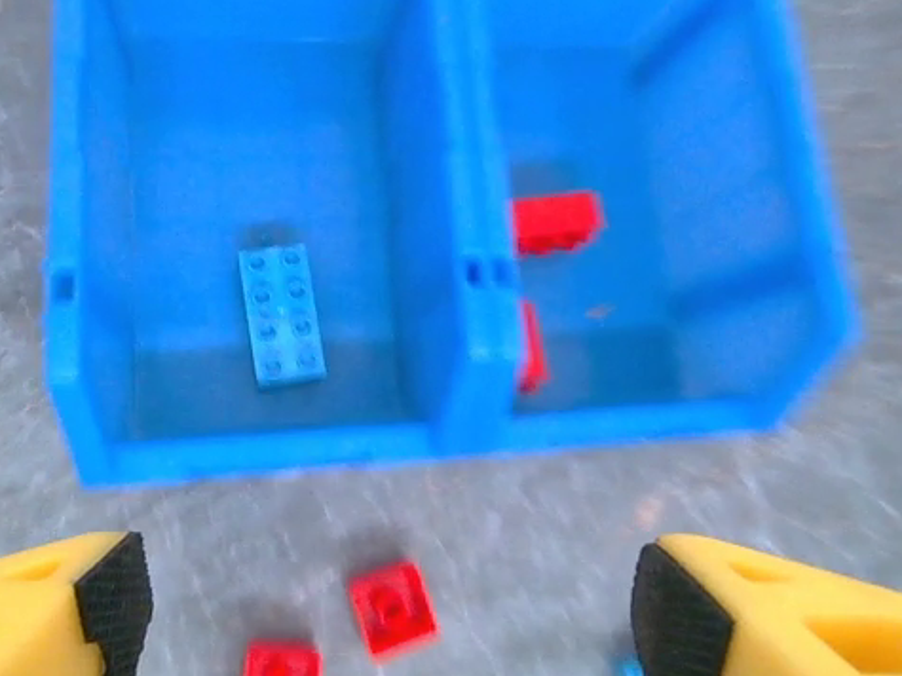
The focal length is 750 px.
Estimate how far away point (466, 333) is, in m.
0.267
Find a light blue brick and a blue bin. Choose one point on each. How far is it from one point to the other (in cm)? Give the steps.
Light blue brick: pixel (274, 274), depth ≈ 34.8 cm
Blue bin: pixel (335, 61), depth ≈ 39.9 cm
Gap in the image plane ≈ 11.8 cm
Depth gap = 39.9 - 34.8 = 5.1 cm
Straight-line distance = √(gap in the image plane² + depth gap²) = √(11.8² + 5.1²) = 12.9 cm
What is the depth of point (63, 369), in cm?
23.9
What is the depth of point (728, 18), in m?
0.348
